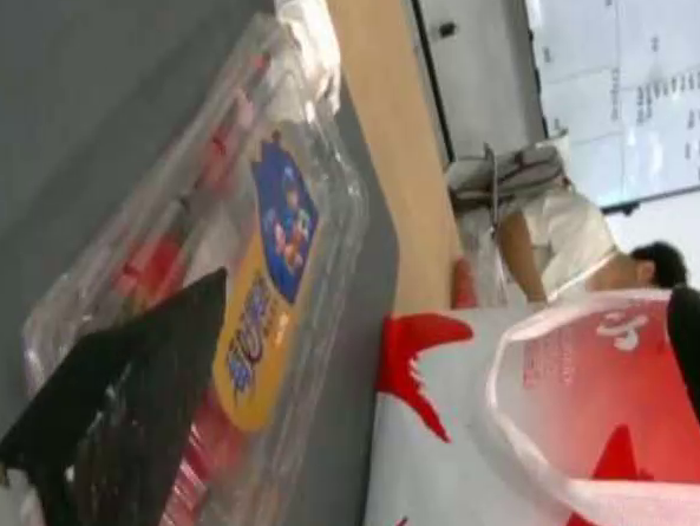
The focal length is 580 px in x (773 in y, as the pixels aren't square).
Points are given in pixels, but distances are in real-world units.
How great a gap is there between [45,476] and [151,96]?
0.692 ft

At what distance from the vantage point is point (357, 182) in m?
0.49

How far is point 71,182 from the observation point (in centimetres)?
21.9

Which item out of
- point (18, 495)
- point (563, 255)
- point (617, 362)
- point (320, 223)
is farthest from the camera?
point (563, 255)

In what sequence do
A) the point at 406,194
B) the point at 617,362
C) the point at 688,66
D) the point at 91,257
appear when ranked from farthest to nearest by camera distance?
the point at 688,66 > the point at 406,194 > the point at 617,362 > the point at 91,257

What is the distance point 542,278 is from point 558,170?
1.164ft

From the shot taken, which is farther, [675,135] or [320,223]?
[675,135]

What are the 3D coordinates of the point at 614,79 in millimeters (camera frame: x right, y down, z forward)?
(1314, -682, 2792)

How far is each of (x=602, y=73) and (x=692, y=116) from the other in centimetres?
47.7

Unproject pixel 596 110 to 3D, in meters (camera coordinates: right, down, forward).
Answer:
(1.276, -0.590, 2.908)

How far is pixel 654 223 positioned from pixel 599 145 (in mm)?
451

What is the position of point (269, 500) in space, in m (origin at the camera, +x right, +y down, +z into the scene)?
(-0.042, 0.095, 0.306)

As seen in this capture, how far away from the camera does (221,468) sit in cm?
27.1

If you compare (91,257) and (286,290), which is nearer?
(91,257)

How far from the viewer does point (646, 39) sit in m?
2.62

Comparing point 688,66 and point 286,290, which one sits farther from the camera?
point 688,66

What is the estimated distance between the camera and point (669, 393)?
11.89 inches

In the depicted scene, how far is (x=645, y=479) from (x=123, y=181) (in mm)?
270

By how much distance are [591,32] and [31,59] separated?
114.08 inches

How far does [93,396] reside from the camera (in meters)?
0.09

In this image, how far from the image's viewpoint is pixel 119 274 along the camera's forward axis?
0.23 meters

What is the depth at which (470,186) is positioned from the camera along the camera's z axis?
225.4cm

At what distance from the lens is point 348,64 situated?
510 mm
